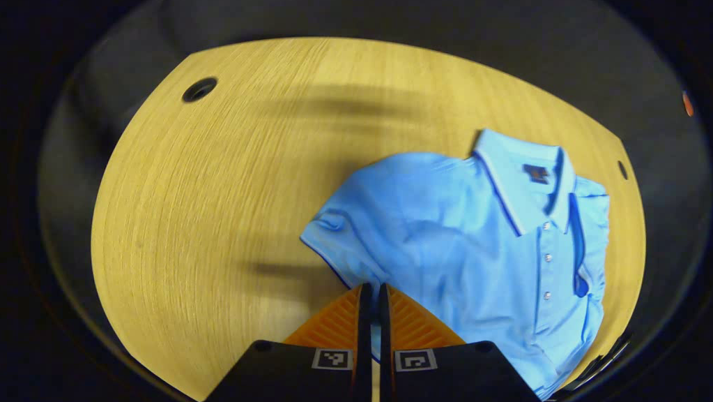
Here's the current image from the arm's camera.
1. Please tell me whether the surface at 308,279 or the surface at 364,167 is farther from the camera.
The more distant is the surface at 364,167.
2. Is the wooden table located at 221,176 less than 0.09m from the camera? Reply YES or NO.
NO
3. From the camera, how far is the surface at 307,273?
That's 0.166m.
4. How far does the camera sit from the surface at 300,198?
The depth is 0.187m.
